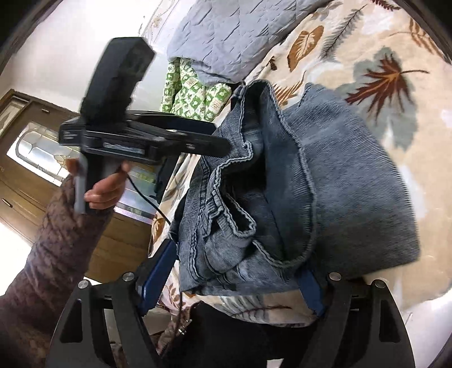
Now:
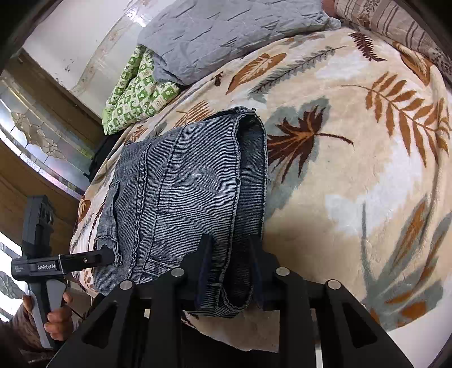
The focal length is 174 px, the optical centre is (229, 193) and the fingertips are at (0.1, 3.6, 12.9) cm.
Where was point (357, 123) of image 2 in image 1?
[420, 59]
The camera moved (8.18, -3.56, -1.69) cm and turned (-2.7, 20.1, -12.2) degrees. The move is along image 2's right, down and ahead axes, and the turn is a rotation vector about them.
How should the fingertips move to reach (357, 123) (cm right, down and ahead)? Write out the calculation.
Same point in image 1: (420, 59)
Lens distortion: too large to triangulate
Estimated depth: about 12.6 cm
Right of the camera: about 12.6 cm
Down from the camera: about -6.8 cm
Offset = (right, down, depth) - fingertips = (12.6, -6.8, 12.6) - (0.1, 3.6, 12.9) = (12.5, -10.4, -0.3) cm
Between the fingers? no
